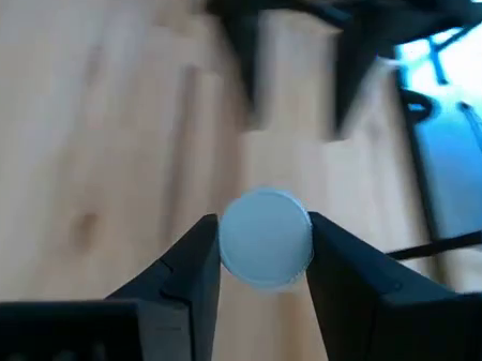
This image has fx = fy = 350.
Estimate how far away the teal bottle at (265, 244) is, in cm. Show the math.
Actual size ≈ 2.7 cm
Edges: (263, 187), (267, 289)
Size in the image = √((267 - 263)² + (289 - 187)²) = 102 px
Distance = focal length · actual size / size in the image = 350 · 2.7 / 102 = 9.3 cm
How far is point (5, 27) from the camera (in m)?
0.323
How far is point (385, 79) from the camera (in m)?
0.644
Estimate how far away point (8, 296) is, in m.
0.247
